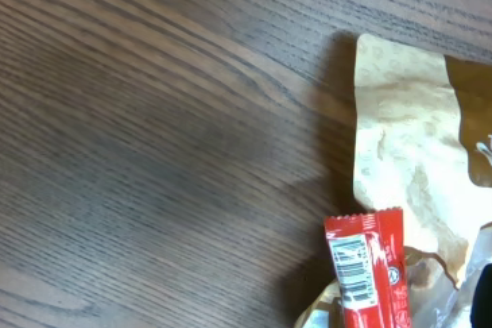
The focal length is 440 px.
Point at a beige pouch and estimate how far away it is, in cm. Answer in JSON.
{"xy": [488, 143], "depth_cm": 18.7}
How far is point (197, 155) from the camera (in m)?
0.224
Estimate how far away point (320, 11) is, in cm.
21.0
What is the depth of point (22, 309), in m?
0.240
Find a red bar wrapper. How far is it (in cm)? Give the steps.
Location: (363, 235)
Edge pixels: (342, 299), (405, 293)
Apparent size = sqrt((405 - 342)^2 + (299 - 293)^2) = 63 px
Real size ≈ 2.8 cm
Depth = focal length * real size / apparent size = 440 * 2.8 / 63 = 19.6 cm
